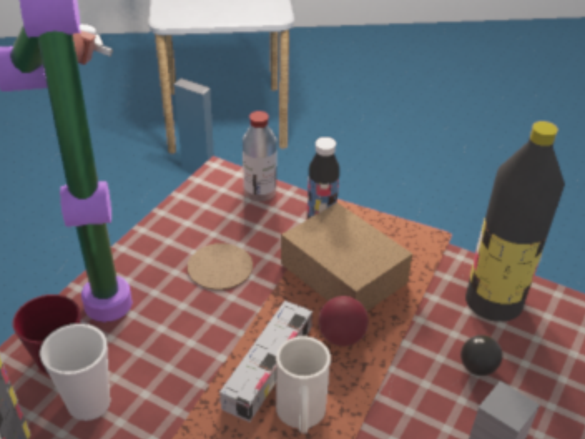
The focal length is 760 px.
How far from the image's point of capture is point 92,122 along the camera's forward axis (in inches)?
108.48

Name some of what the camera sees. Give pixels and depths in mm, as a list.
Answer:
- mug [301, 388]: 923 mm
- box [344, 256]: 1145 mm
- bottle [323, 178]: 1228 mm

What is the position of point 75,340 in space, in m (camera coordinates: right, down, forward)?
(-0.281, 0.157, 0.977)

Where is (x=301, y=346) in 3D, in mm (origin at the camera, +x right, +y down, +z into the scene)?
(12, 165, 975)

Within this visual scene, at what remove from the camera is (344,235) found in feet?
3.881

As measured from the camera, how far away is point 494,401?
93.8 centimetres

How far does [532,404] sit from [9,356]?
2.341 ft

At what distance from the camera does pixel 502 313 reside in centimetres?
112.6

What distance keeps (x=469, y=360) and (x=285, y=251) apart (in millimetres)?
332

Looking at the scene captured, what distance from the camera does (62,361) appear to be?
0.980 m

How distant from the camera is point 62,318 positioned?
42.01 inches

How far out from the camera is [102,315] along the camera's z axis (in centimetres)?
110.9

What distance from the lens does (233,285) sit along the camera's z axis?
1181mm
